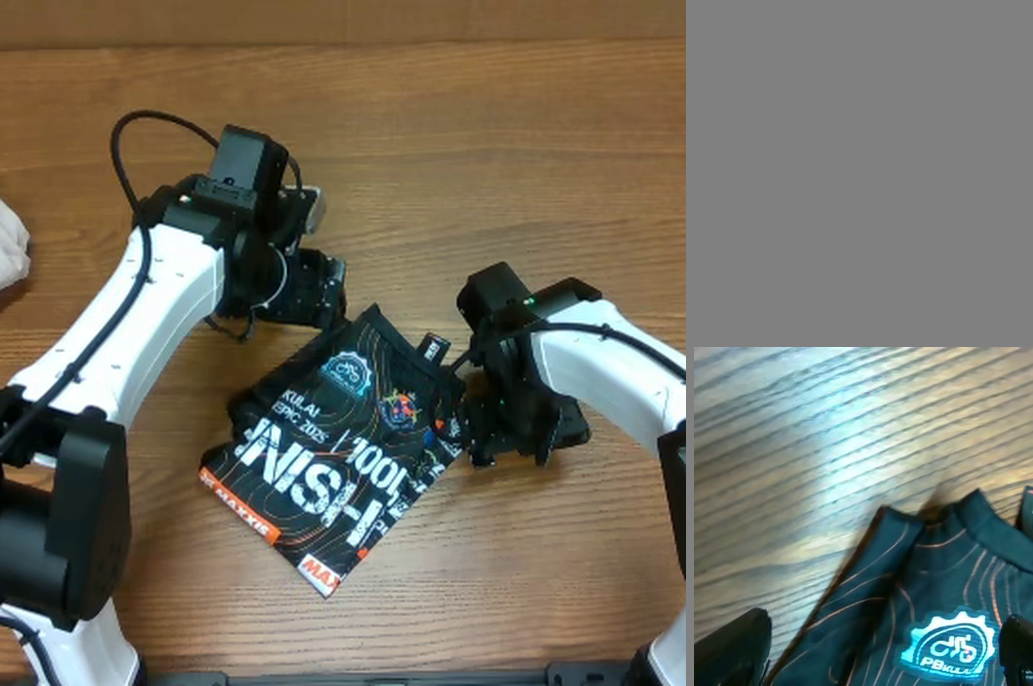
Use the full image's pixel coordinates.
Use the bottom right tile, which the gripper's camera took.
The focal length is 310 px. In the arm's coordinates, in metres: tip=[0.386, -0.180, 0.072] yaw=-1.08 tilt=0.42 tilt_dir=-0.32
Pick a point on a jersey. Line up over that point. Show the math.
Jersey: pixel (962, 592)
Where the gripper would land: (842, 553)
Offset right in the picture ≈ 0.063 m
Offset up in the picture ≈ -0.020 m
Picture right, in the arm's axes = (cos(yaw), sin(yaw)) = (cos(-1.08), sin(-1.08)) = (0.471, -0.882)
Picture up, in the arm's axes = (-sin(yaw), cos(yaw)) = (0.882, 0.471)
Move = offset right · picture right + offset up · picture up = 0.063 · (0.471, -0.882) + (-0.020) · (0.882, 0.471) = (0.012, -0.065) m
New position = tip + move = (0.386, -0.180) + (0.012, -0.065) = (0.398, -0.245) m
Distance to move = √(0.012² + (-0.065)²) = 0.066 m
Lined up before moving (within 0.02 m)? 0.066 ≥ 0.02, so no
